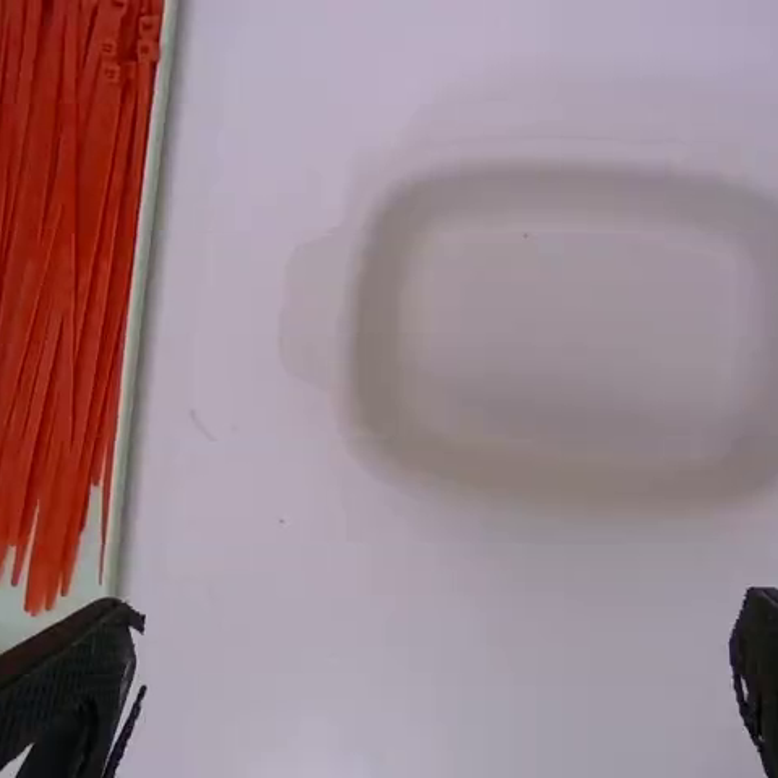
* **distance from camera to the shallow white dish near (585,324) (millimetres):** 281
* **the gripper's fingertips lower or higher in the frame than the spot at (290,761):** higher
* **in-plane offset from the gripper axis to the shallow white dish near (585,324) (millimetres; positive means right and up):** +66, -22
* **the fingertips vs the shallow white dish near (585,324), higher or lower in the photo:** lower
